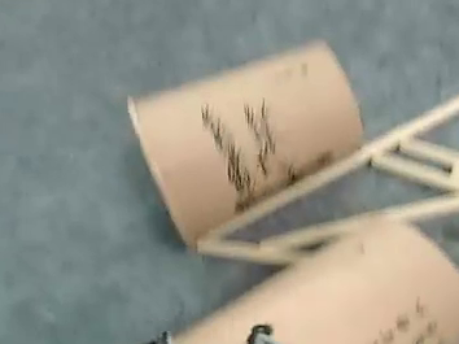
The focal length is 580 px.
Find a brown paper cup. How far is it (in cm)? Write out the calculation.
Position in the image: (227, 138)
Opposite edges: (153, 175), (350, 89)
Span in pixels = √((350 - 153)² + (175 - 89)²) = 215 px
Physical span ≈ 8.7 cm
Depth = focal length × physical span / span in pixels = 580 × 8.7 / 215 = 23.5 cm
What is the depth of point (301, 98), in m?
0.237
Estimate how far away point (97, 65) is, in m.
0.397
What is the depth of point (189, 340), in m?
0.191
